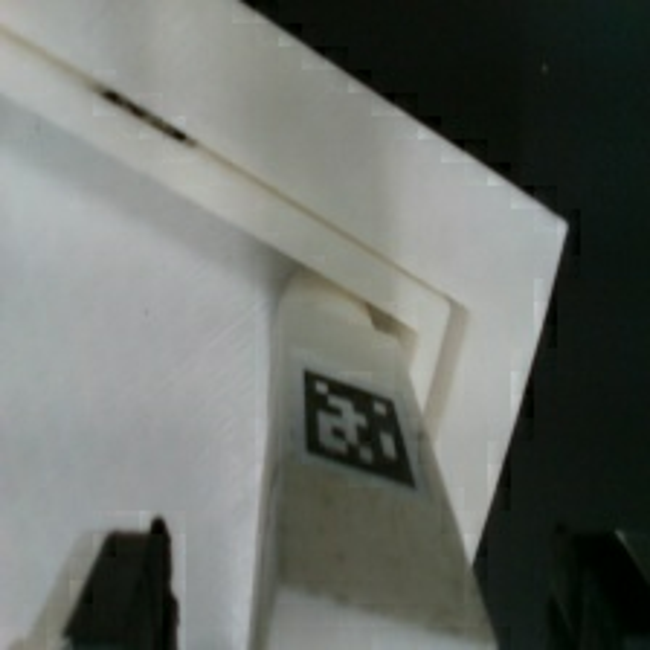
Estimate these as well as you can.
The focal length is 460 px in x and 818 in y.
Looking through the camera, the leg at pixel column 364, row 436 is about 8.5 cm away.
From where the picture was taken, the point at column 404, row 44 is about 13.4 cm away.
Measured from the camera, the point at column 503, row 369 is 12.4 cm away.
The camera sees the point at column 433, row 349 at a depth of 12.0 cm.
